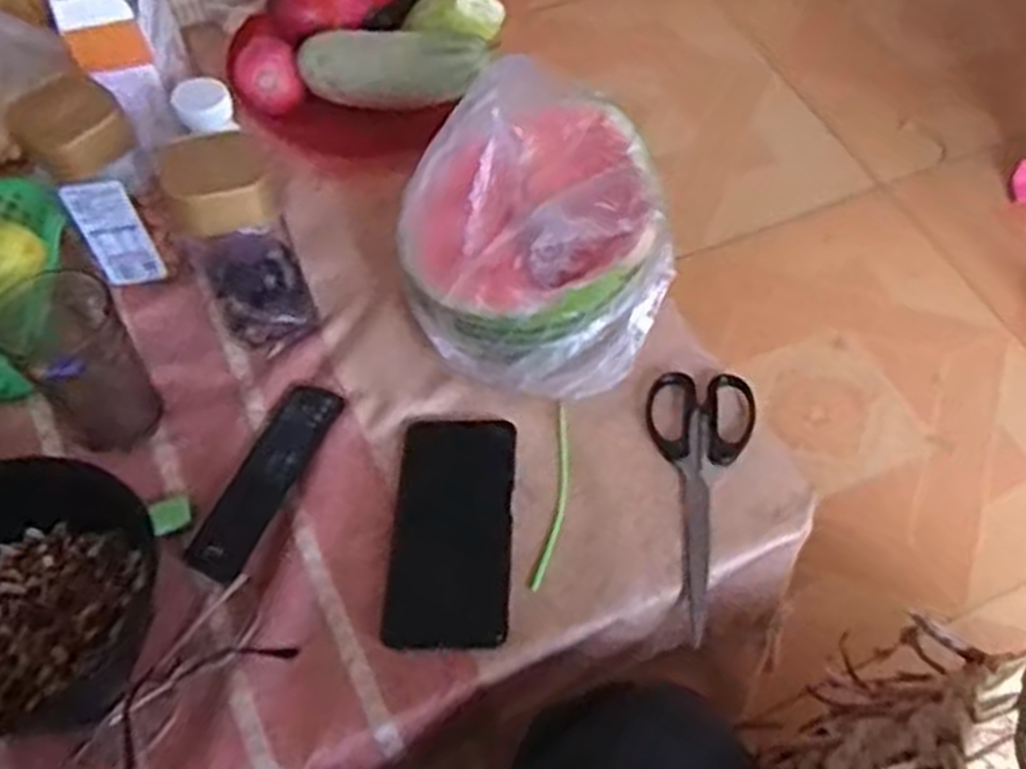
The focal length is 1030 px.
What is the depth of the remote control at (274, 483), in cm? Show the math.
Opposite edges: (322, 387), (204, 575)
Physical size parallel to the image plane ≈ 14.6 cm
Size in pixels = √((322 − 204)² + (575 − 387)²) = 222 px
Depth = focal length × physical size ÷ size in pixels = 1030 × 14.6 ÷ 222 = 67.7 cm
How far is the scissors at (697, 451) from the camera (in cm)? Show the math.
Opposite edges: (692, 377), (692, 647)
Physical size parallel to the image plane ≈ 18.1 cm
Size in pixels = 647 − 377 = 270 px
Depth = focal length × physical size ÷ size in pixels = 1030 × 18.1 ÷ 270 = 69.0 cm
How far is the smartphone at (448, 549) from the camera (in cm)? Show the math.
Opposite edges: (455, 419), (444, 649)
Physical size parallel to the image plane ≈ 15.0 cm
Size in pixels = √((455 − 444)² + (649 − 419)²) = 230 px
Depth = focal length × physical size ÷ size in pixels = 1030 × 15.0 ÷ 230 = 67.2 cm
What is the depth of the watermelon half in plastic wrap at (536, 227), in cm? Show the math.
Opposite edges: (531, 59), (531, 395)
Physical size parallel to the image plane ≈ 22.4 cm
Size in pixels = 395 − 59 = 336 px
Depth = focal length × physical size ÷ size in pixels = 1030 × 22.4 ÷ 336 = 68.7 cm
